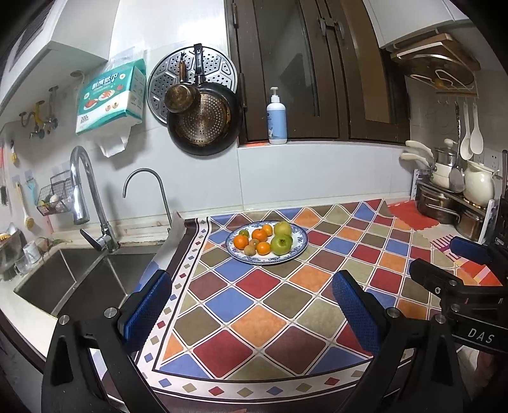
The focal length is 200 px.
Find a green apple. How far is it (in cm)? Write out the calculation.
Pixel: (279, 246)
Opposite edges: (270, 245), (291, 245)
Size in pixels = 291 - 270 = 21 px
Actual size ~ 4.9 cm
Distance = focal length * actual size / size in pixels = 200 * 4.9 / 21 = 46.7 cm
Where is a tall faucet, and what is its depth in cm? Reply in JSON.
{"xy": [108, 241], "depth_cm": 54.5}
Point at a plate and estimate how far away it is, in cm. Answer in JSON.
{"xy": [300, 240], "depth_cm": 49.8}
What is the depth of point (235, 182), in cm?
60.8
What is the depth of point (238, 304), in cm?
33.2
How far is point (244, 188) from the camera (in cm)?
61.9
